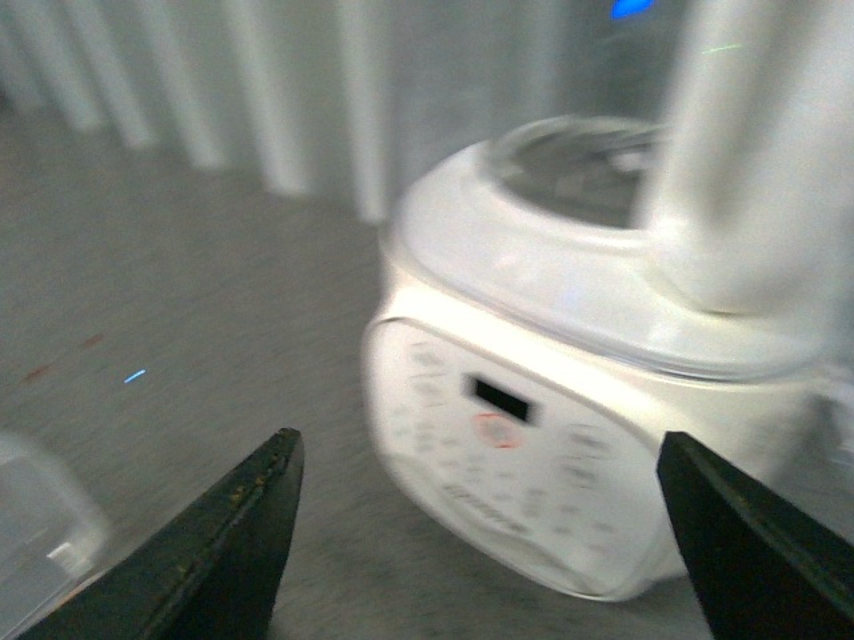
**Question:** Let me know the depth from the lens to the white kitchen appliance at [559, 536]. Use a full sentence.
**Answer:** Relative to the camera, the white kitchen appliance at [559, 536] sits at a depth of 24.5 cm.

